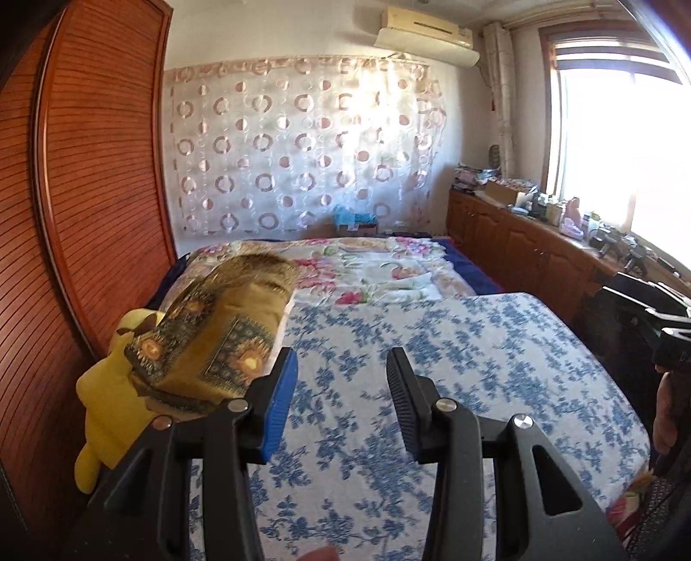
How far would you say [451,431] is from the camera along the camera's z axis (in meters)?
0.062

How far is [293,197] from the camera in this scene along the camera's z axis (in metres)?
1.930

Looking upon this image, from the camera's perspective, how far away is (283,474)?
207 mm

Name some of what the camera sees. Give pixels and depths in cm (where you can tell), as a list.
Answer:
- low wooden cabinet [518,246]: 140.5 cm
- air conditioner [427,34]
- yellow soft toy [108,396]
- sheer curtain [302,151]: 176.9 cm

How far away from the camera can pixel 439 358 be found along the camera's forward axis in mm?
358

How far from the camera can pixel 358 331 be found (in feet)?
1.312

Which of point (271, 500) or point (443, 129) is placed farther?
point (443, 129)

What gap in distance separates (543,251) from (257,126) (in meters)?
2.059

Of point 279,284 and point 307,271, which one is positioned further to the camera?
point 307,271

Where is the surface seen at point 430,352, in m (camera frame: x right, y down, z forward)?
(0.129, 0.097, 0.370)

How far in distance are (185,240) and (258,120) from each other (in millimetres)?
1115

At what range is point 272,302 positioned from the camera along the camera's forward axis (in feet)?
1.155

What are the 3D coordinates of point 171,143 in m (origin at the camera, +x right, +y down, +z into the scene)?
(-1.312, -1.091, 1.497)

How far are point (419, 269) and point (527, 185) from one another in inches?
48.74

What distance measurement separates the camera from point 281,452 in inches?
8.98

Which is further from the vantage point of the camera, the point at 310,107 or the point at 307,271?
the point at 310,107

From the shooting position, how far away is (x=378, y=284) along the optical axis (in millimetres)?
1040

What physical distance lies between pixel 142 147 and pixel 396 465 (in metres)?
1.227
